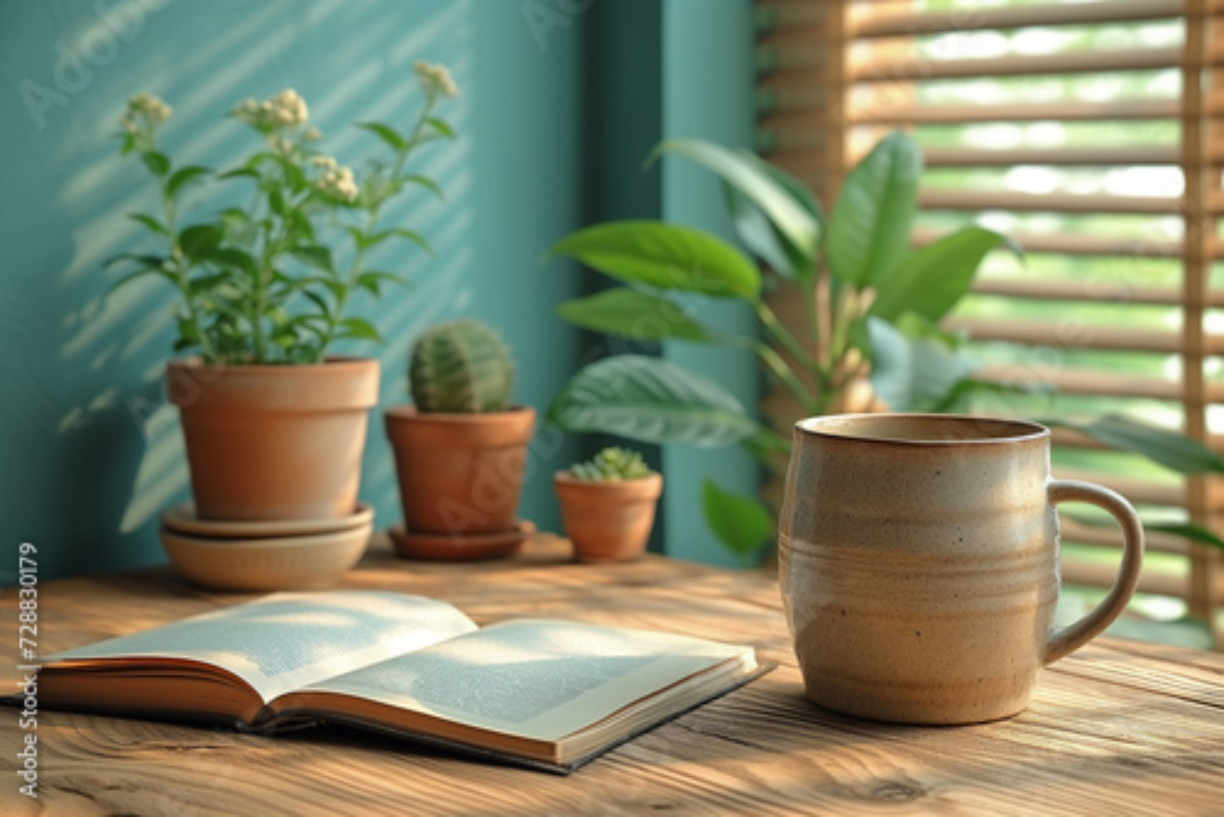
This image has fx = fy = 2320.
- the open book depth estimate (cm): 93.5
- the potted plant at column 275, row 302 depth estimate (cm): 119.5
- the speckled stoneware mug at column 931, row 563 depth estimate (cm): 89.3
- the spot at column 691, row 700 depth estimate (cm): 95.1
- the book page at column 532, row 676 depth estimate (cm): 93.9
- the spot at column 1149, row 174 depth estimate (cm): 138.9
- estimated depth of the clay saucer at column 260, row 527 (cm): 116.4
